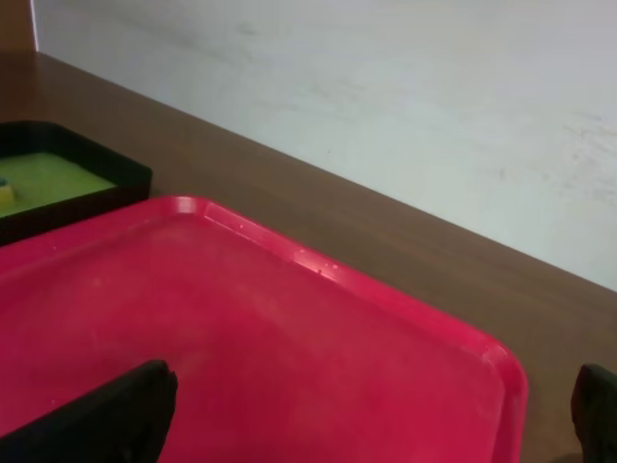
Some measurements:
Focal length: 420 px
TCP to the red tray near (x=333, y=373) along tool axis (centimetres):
17.3
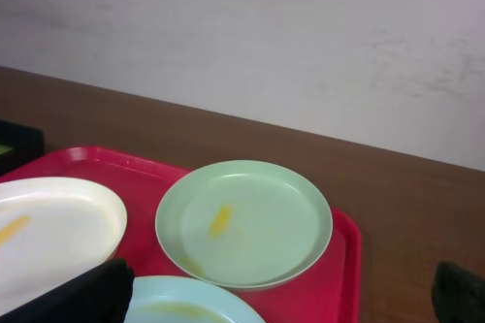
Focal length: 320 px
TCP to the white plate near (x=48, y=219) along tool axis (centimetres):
20.0
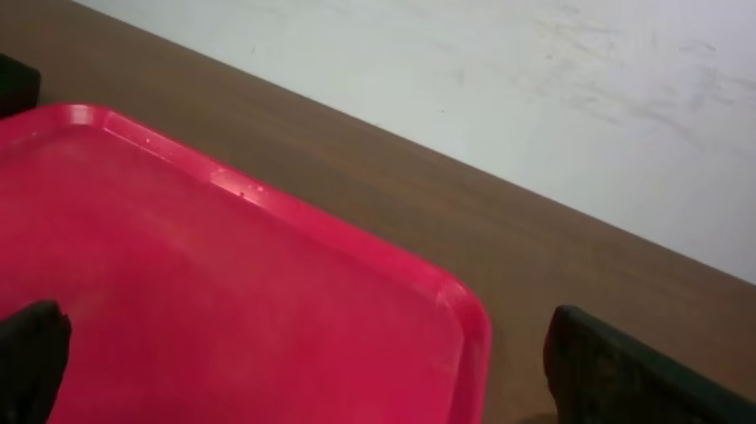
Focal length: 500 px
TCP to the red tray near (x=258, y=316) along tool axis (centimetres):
17.3
